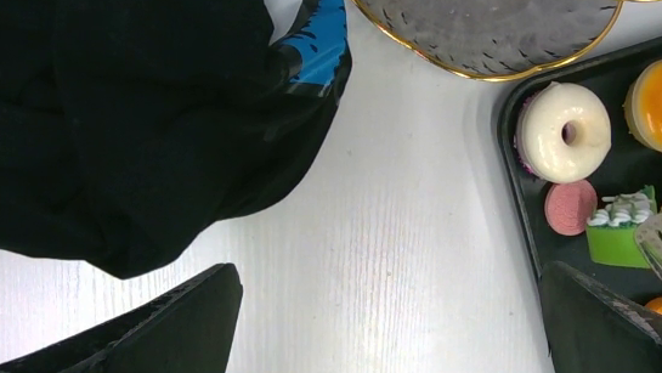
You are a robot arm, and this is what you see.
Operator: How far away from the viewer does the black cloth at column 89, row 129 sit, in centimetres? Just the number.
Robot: 23.3
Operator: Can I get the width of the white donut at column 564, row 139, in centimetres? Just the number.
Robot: 7.0
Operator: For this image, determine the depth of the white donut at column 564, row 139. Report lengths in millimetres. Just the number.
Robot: 373
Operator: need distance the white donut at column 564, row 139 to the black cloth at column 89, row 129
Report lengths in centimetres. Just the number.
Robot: 29.3
